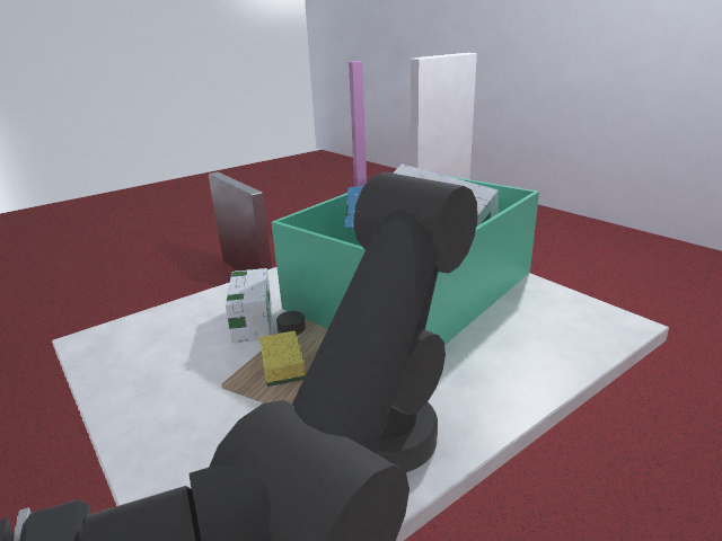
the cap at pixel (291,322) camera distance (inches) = 33.7
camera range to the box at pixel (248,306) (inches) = 32.4
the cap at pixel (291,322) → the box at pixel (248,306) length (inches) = 3.1
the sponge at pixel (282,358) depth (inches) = 29.4
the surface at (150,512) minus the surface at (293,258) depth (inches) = -22.5
